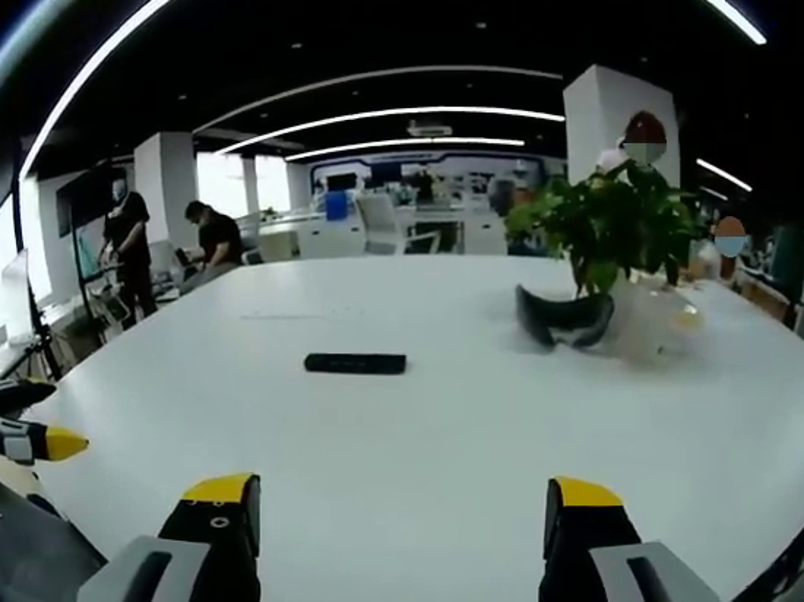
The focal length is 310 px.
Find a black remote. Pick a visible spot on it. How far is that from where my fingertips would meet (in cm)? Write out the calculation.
Where the fingertips would meet: pixel (426, 456), depth ≈ 12.8 cm
Black remote: pixel (350, 364), depth ≈ 44.2 cm
Ahead = object depth - fingertip depth = 44.2 - 12.8 = 31.4 cm
Right of the fingertips ≈ -8.5 cm
Down from the fingertips ≈ -0.7 cm
Straight-line distance = sqrt(ahead^2 + right^2 + down^2) = sqrt(31.4^2 + (-8.5)^2 + (-0.7)^2) = 32.5 cm
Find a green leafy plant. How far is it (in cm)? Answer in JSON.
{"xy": [623, 219], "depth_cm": 36.5}
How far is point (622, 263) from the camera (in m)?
0.389
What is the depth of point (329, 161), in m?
4.929
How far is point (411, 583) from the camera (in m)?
0.170
